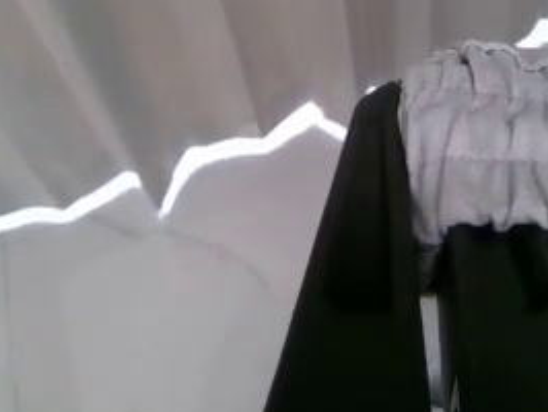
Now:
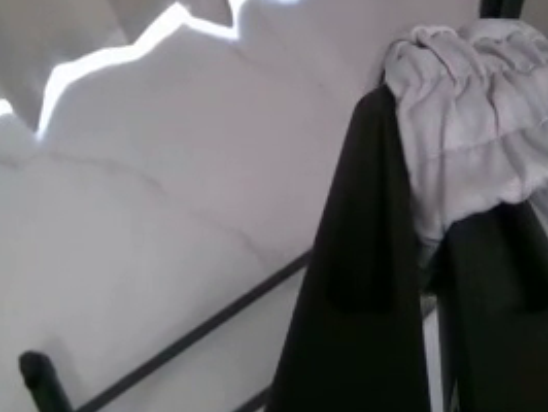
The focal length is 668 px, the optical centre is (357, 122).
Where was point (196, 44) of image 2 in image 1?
[324, 146]
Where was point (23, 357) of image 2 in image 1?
out of view
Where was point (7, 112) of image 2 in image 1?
[136, 185]
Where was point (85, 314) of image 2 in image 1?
[173, 403]
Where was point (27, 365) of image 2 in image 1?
out of view
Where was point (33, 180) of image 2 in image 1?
[149, 255]
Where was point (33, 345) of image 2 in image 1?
out of view
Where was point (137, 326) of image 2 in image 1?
out of view
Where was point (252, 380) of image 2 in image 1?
out of view
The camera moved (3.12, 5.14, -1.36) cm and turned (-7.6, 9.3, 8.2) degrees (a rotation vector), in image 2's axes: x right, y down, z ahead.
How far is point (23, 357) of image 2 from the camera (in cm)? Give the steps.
In image 1: out of view, so can't triangulate
Estimated depth: about 101.3 cm
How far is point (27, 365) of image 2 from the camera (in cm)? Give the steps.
In image 1: out of view, so can't triangulate
Estimated depth: about 100.2 cm
